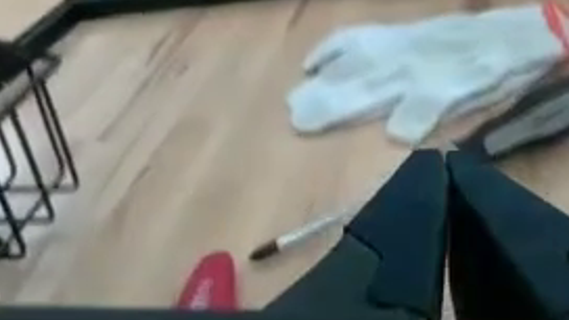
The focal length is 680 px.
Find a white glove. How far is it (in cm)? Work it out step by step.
Position in the image: (429, 70)
Edge pixels: (290, 97), (558, 62)
Size in pixels = sqrt((558 - 290)**2 + (97 - 62)**2) = 270 px
Real size ~ 17.1 cm
Depth = focal length * real size / size in pixels = 680 * 17.1 / 270 = 43.1 cm
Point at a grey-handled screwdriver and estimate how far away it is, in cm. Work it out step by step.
Position in the image: (559, 103)
Edge pixels: (519, 98), (545, 141)
Size in pixels = sqrt((545 - 519)**2 + (141 - 98)**2) = 50 px
Real size ~ 2.6 cm
Depth = focal length * real size / size in pixels = 680 * 2.6 / 50 = 35.4 cm
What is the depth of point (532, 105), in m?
0.350
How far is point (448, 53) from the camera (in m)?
0.433
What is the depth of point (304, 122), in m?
0.416
